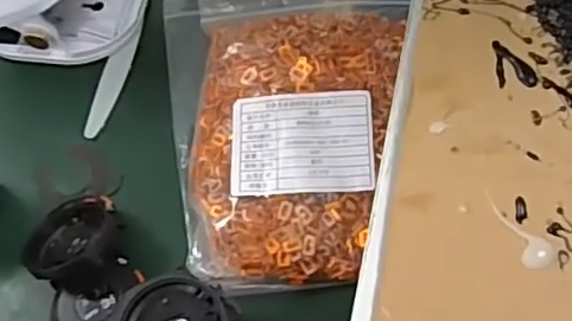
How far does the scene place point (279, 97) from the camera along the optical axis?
396 mm

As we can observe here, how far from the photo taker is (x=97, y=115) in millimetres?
441

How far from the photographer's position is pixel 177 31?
0.462 metres

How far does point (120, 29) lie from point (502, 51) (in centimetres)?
28.7

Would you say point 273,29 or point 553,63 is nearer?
point 553,63

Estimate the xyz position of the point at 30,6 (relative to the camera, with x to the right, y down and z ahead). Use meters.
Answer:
(-0.150, -0.092, 0.433)

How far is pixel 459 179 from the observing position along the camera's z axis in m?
0.232

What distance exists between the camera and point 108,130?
43.6 cm

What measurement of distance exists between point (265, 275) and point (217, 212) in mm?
45

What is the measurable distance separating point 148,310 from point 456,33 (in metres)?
0.181

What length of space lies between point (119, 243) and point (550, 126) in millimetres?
253

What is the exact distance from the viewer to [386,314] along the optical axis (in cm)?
21.7

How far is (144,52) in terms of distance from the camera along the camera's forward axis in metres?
0.458

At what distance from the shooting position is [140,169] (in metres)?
0.423

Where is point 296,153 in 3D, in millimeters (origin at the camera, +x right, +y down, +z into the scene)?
(7, -4, 383)

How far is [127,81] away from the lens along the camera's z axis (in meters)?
0.450

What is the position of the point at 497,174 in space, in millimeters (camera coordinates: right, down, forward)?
(73, 5, 230)

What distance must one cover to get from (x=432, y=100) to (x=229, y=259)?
180 mm

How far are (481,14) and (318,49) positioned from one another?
0.159m
